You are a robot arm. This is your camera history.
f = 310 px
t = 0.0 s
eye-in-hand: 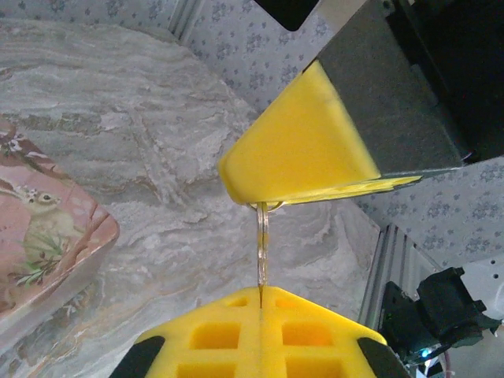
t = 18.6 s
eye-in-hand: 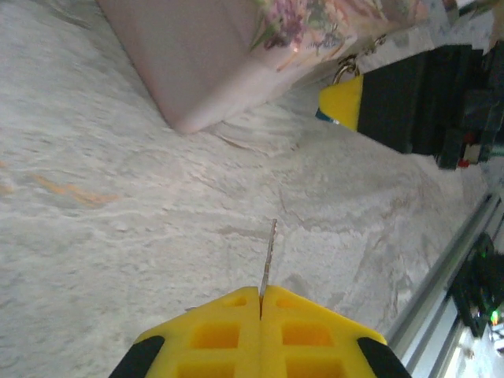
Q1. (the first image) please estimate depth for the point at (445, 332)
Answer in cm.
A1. roughly 40.6 centimeters

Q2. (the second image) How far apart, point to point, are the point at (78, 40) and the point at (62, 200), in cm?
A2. roughly 8.1 centimeters

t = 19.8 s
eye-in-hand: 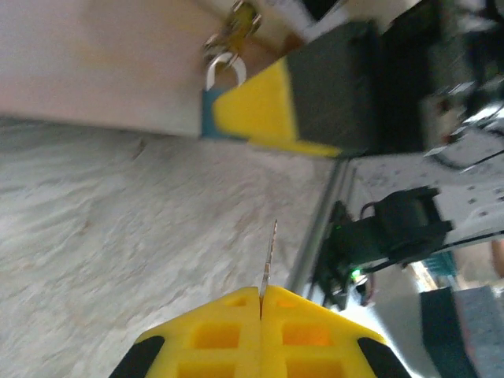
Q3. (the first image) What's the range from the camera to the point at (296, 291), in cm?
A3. roughly 43.6 centimeters

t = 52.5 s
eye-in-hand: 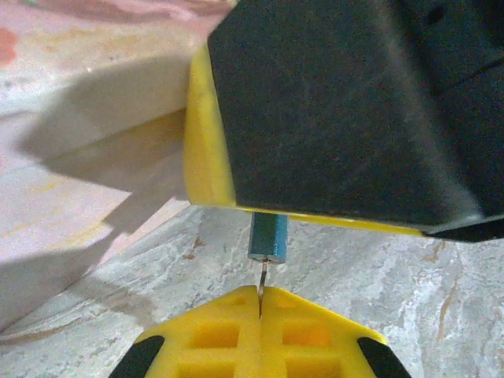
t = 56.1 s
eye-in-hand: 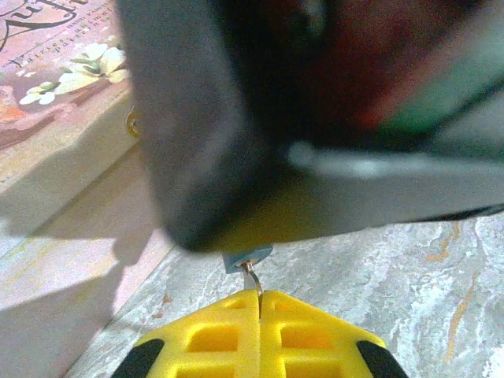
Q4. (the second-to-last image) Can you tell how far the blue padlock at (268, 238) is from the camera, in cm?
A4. roughly 8.4 centimeters

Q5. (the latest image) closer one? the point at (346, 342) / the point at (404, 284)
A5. the point at (346, 342)

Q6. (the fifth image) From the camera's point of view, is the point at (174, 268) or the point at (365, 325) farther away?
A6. the point at (174, 268)

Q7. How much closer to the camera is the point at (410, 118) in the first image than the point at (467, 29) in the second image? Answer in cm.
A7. 53.9 centimeters

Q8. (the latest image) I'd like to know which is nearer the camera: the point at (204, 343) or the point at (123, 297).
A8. the point at (204, 343)

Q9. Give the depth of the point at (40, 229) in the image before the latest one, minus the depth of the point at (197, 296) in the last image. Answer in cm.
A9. -6.9 centimeters

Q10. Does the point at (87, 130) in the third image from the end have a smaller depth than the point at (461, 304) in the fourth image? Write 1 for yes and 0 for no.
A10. 0

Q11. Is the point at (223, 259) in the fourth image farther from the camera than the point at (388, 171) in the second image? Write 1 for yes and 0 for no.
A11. 0

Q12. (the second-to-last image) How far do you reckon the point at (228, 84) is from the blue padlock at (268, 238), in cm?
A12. roughly 4.2 centimeters

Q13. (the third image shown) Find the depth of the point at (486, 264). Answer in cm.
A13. roughly 124.0 centimeters

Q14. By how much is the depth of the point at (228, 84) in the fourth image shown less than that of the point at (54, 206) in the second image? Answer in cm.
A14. 6.5 centimeters

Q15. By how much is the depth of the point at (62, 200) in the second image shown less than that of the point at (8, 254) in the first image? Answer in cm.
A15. 7.0 centimeters

